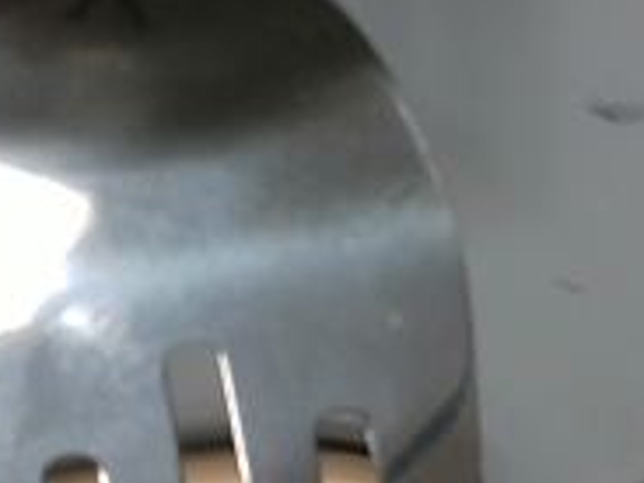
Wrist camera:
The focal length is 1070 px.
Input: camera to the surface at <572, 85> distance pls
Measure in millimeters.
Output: 181 millimetres or so.
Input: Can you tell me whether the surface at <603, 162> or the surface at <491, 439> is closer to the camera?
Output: It looks like the surface at <603, 162> is nearer.
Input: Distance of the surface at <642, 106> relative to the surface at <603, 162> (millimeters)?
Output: My estimate is 13 millimetres.
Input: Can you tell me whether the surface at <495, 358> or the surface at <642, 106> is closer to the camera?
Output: I'd say the surface at <642, 106>.
